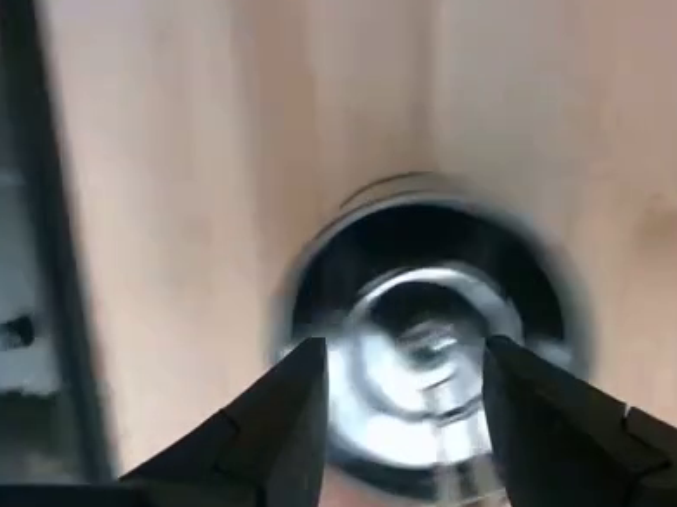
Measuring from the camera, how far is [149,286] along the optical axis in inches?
9.19

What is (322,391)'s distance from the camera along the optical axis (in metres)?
0.090

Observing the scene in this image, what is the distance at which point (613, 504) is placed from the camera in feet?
0.196

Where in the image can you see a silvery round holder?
[428,275]

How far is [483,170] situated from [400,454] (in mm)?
106

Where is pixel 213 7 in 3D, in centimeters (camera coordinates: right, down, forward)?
(-4.5, -8.8, 20.8)

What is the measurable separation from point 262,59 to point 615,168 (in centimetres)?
13.6

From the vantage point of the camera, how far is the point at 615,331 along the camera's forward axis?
8.53 inches

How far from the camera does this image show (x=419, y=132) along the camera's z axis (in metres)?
0.209

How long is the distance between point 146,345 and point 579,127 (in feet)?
0.629

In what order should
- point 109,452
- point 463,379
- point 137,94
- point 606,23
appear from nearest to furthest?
point 463,379, point 606,23, point 137,94, point 109,452

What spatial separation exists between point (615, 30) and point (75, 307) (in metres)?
0.234

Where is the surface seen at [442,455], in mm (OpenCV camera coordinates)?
(32, 62, 169)

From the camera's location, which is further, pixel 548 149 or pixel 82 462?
pixel 82 462

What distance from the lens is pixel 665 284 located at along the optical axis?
8.30 inches

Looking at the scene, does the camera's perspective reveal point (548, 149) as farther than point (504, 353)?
Yes

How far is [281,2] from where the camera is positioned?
0.672 feet

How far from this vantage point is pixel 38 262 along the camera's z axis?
237 mm
